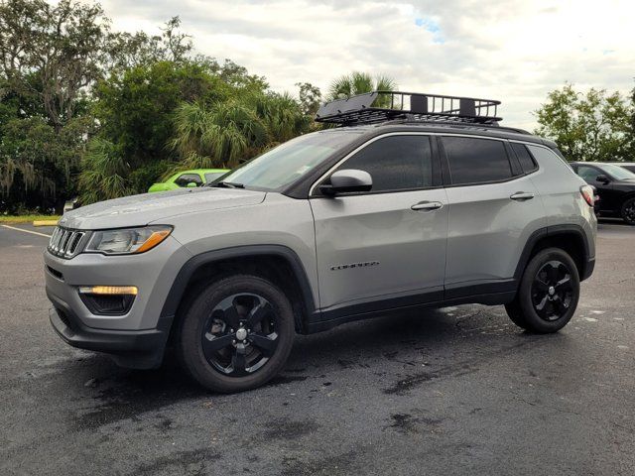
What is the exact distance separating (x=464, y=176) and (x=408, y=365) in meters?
1.53

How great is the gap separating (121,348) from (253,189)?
142 centimetres

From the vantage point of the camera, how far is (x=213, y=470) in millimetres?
2961

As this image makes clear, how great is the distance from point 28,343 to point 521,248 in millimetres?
4051

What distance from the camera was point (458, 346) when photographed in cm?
506

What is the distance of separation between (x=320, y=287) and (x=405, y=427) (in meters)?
1.10

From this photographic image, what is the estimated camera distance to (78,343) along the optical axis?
3.68 m

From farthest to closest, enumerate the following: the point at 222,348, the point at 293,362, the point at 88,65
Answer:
the point at 88,65 > the point at 293,362 > the point at 222,348

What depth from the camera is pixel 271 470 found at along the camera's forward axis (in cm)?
296

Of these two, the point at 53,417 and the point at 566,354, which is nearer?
the point at 53,417

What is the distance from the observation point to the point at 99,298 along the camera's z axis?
12.0 feet

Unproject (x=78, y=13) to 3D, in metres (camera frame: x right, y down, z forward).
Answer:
(-13.25, -12.48, 34.97)

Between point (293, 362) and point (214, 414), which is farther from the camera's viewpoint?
point (293, 362)

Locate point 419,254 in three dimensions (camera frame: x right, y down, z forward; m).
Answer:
(0.73, 0.12, 4.53)

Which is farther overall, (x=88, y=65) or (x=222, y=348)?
(x=88, y=65)

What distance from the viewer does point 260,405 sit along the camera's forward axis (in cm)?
380

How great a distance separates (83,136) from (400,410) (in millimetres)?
32700

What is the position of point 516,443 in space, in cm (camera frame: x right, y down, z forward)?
(103, 106, 326)

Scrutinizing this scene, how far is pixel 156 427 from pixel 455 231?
8.31 feet

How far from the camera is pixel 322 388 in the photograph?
410 cm

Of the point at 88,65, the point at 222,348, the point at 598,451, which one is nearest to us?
the point at 598,451

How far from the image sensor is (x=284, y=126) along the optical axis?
67.2 ft

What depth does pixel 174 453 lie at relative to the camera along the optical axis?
3.14 metres
